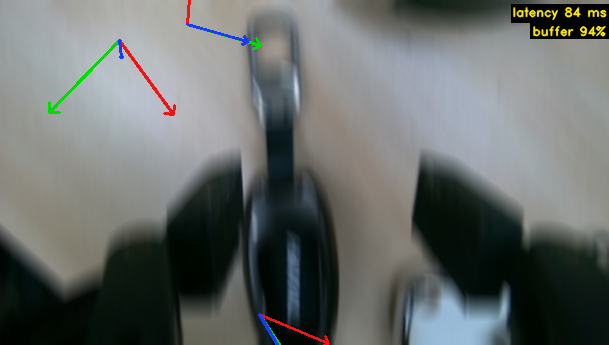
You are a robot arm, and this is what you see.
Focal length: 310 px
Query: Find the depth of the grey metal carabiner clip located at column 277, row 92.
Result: Approx. 128 millimeters
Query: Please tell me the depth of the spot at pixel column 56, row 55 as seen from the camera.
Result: Approx. 133 millimeters
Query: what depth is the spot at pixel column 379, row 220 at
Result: Approx. 146 millimeters
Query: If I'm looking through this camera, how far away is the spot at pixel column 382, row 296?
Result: Approx. 152 millimeters
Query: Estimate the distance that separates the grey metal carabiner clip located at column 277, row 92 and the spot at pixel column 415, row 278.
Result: Approx. 104 millimeters
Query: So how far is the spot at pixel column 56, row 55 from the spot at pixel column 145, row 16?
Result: Approx. 42 millimeters
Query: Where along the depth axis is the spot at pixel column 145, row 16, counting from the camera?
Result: Approx. 131 millimeters
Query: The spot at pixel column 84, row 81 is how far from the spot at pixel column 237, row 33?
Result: Approx. 70 millimeters
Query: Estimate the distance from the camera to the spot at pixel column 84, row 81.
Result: Approx. 134 millimeters
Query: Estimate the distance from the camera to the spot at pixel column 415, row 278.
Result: Approx. 143 millimeters
